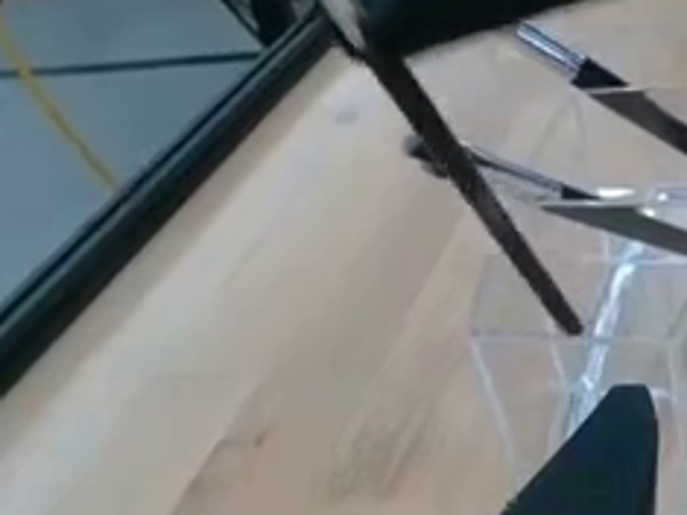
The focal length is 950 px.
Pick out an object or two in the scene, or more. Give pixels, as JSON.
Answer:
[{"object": "clear container", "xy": [618, 279]}]

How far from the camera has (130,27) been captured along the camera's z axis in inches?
139.56

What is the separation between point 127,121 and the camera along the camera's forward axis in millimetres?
2853

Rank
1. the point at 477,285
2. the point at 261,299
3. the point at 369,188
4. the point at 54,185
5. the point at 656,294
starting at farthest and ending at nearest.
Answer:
1. the point at 54,185
2. the point at 369,188
3. the point at 261,299
4. the point at 477,285
5. the point at 656,294

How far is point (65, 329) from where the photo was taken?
0.44 metres

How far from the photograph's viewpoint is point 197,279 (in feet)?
1.46

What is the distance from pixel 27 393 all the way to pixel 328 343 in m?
0.12

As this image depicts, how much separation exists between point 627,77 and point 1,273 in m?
2.07

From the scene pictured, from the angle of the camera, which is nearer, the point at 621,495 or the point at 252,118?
the point at 621,495

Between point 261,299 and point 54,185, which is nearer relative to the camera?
point 261,299

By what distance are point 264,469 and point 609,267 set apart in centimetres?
14.4

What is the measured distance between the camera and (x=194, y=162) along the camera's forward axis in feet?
1.71

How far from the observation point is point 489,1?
178 mm

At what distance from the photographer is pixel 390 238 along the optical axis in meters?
0.42

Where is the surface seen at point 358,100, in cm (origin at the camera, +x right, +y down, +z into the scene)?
(1.0, -8.8, 54.4)

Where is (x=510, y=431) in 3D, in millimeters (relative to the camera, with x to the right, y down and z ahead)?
(53, 55, 297)

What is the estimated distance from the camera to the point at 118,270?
47.0 cm

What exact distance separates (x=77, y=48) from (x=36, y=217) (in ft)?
3.87
